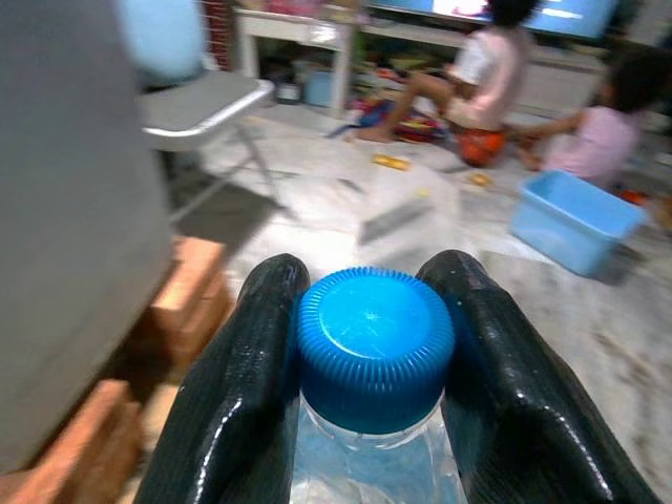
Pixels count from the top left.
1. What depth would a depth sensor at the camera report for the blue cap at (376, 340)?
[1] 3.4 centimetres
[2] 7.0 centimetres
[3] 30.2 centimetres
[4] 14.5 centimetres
2
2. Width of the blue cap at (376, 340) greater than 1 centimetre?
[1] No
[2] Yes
2
